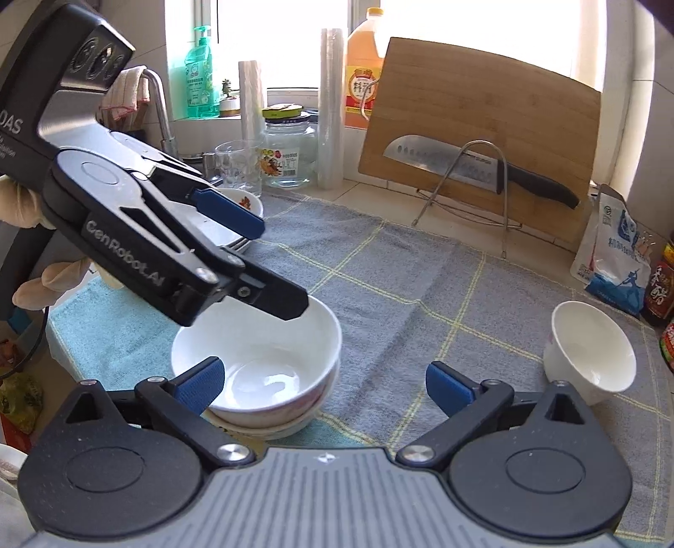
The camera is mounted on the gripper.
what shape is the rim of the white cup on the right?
round
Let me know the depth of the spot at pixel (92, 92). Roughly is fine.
0.10 m
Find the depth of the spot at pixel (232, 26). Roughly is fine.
0.64 m
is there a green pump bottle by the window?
Yes, there's a green pump bottle on the left by the window.
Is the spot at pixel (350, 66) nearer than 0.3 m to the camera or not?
No
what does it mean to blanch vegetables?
boil briefly, then cool in ice water
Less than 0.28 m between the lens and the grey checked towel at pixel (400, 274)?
No
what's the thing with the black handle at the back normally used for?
cutting food
